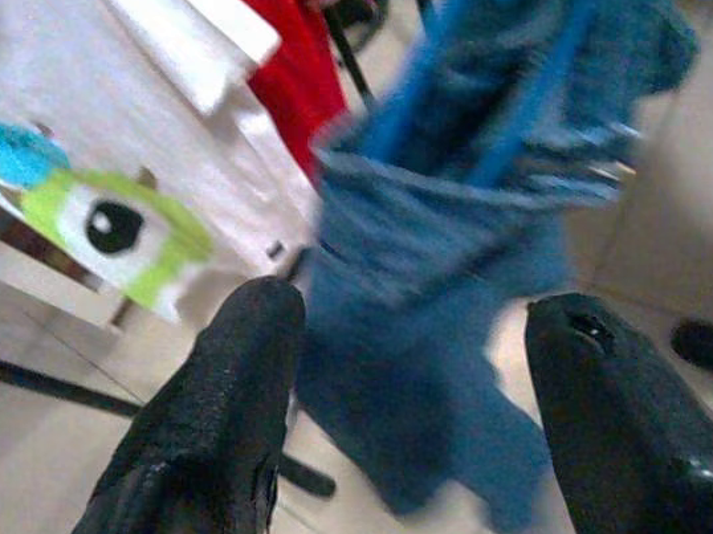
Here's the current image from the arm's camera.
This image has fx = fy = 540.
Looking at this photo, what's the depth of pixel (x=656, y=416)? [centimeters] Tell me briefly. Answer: Looks like 6.2 centimeters.
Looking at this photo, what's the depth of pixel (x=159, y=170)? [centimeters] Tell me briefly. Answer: Looks like 65.3 centimeters.
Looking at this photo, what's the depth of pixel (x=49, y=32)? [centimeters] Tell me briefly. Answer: Looks like 49.3 centimeters.
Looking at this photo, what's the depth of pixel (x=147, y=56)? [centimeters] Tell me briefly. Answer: Looks like 52.6 centimeters.
